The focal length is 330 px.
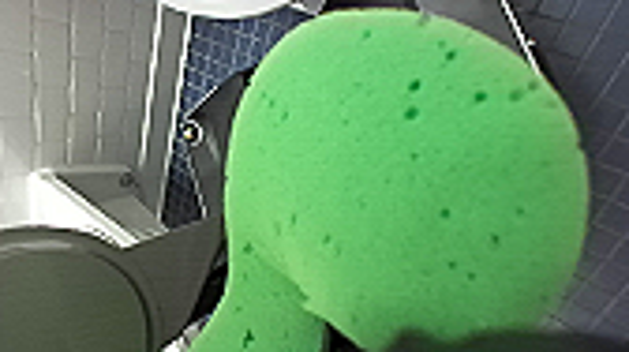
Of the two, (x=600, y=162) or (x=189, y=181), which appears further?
(x=189, y=181)

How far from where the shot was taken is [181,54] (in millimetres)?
1093

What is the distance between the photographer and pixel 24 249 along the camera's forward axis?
16.7cm

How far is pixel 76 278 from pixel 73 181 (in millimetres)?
1019

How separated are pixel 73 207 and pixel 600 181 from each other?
1.25 m

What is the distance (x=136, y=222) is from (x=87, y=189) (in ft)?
0.59

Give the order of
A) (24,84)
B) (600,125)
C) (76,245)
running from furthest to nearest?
1. (24,84)
2. (600,125)
3. (76,245)

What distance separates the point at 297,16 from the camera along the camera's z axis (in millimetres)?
832

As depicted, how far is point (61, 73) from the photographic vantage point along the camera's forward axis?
38.58 inches

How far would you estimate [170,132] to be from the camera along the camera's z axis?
1.21 metres

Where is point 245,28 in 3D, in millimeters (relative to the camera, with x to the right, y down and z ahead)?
(-173, -433, 935)

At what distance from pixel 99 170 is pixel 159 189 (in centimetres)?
27.5

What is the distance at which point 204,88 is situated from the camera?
1.07 meters

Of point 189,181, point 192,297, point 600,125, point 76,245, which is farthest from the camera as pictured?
point 189,181

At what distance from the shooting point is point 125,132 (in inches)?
47.29

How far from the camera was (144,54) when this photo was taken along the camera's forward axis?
3.708ft

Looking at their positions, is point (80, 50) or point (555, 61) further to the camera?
point (80, 50)

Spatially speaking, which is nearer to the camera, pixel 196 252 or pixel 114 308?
pixel 114 308

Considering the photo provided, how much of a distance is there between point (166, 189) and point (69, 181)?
1.152ft

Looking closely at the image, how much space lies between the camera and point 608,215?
60.6 cm

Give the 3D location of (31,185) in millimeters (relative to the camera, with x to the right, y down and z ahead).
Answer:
(-854, 20, 1012)

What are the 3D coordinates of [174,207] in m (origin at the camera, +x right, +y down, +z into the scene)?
(-0.521, 0.114, 1.294)
